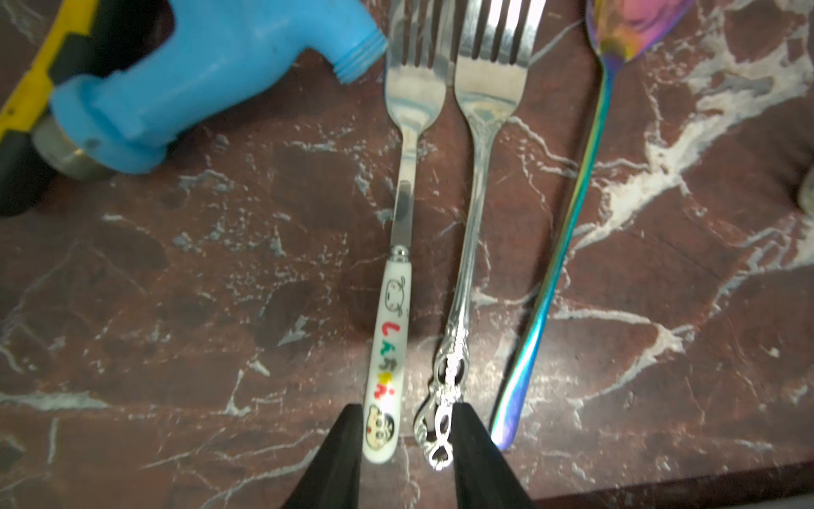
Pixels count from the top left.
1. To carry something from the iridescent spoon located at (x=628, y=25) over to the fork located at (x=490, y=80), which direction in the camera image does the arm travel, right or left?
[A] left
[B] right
A
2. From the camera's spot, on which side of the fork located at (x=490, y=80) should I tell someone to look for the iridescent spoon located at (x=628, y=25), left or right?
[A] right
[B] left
A
